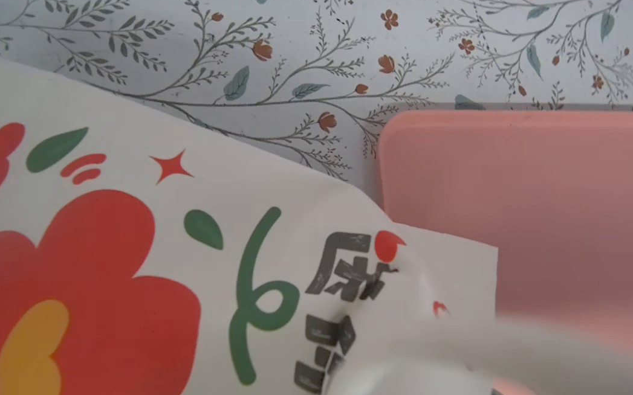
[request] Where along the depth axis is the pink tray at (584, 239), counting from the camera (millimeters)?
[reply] I'd say 362 millimeters.
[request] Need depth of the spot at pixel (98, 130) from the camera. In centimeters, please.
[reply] The spot at pixel (98, 130) sits about 18.6 centimeters away.
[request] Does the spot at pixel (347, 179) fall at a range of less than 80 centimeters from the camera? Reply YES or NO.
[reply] YES
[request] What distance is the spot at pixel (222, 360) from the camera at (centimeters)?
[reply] 13.2 centimeters from the camera.
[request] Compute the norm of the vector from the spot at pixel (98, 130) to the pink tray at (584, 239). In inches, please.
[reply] Around 15.1 inches, point to point.
